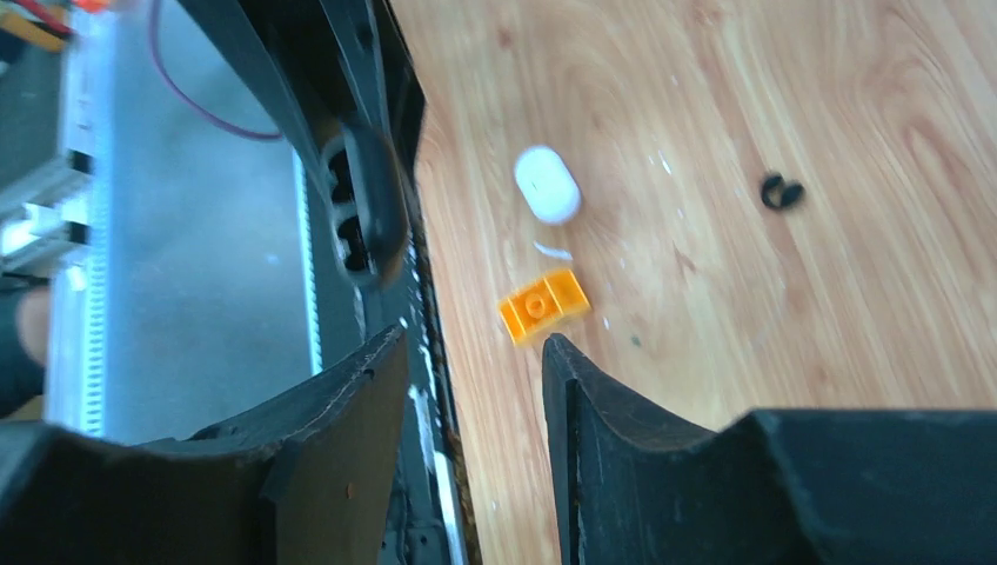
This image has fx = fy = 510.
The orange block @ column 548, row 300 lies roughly 217 millimeters from the fingertips.
